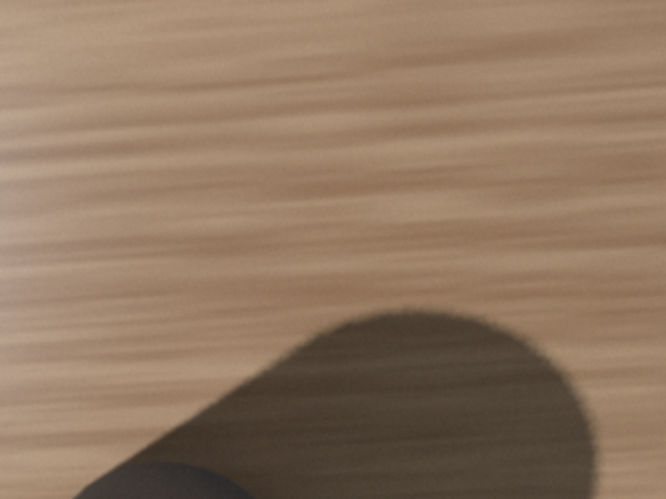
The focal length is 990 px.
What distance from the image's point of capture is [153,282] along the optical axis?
0.23m

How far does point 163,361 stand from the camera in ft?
0.79

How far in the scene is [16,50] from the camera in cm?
21.4

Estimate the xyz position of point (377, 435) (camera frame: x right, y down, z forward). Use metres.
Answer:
(0.011, 0.047, 0.247)

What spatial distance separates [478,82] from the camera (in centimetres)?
21.8

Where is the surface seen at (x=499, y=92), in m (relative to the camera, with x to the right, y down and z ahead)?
(0.036, -0.034, 0.219)

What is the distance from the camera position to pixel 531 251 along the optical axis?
231mm

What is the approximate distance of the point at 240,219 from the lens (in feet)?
0.75

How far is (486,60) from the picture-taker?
0.711 ft

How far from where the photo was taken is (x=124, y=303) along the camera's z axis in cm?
23.4

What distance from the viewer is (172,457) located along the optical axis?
0.25 metres

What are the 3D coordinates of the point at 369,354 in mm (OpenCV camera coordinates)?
(9, 26, 240)
